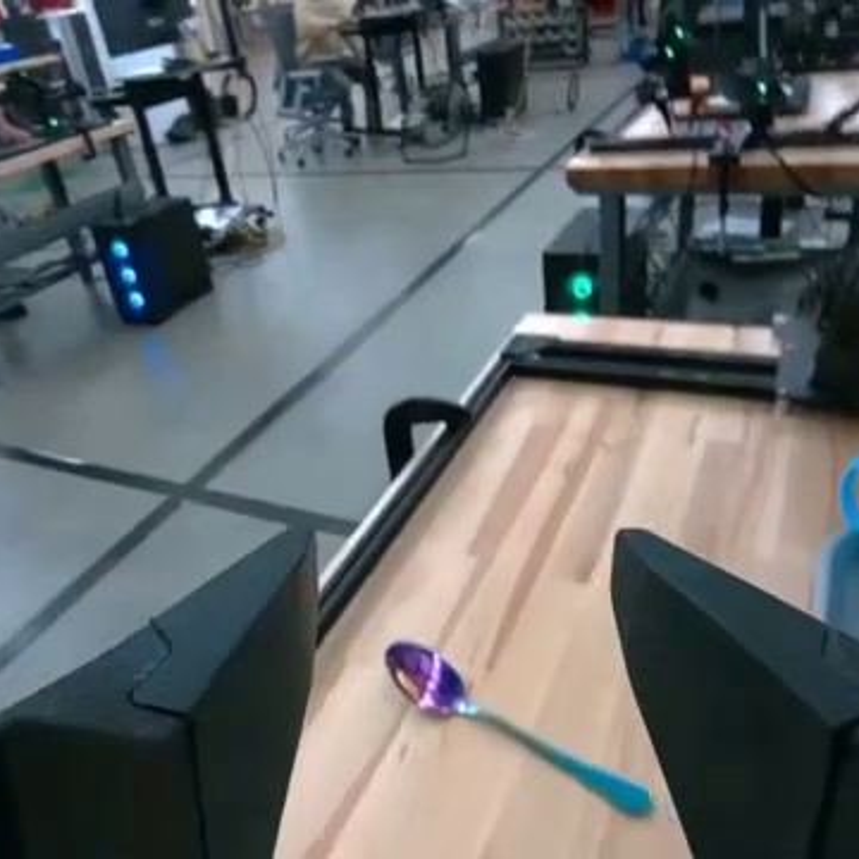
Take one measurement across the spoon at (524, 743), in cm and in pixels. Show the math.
Actual size ≈ 19.5 cm
Edge pixels: (387, 654), (633, 815)
Size in pixels = √((633 - 387)² + (815 - 654)²) = 294 px
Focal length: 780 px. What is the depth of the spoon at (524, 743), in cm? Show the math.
Distance from the camera = focal length × actual size / size in pixels = 780 × 19.5 / 294 = 51.7 cm
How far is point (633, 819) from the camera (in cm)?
46.7
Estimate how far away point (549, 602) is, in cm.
63.1
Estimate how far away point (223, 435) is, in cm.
265.1
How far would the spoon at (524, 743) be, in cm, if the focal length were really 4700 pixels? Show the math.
Distance from the camera = focal length × actual size / size in pixels = 4700 × 19.5 / 294 = 311.7 cm
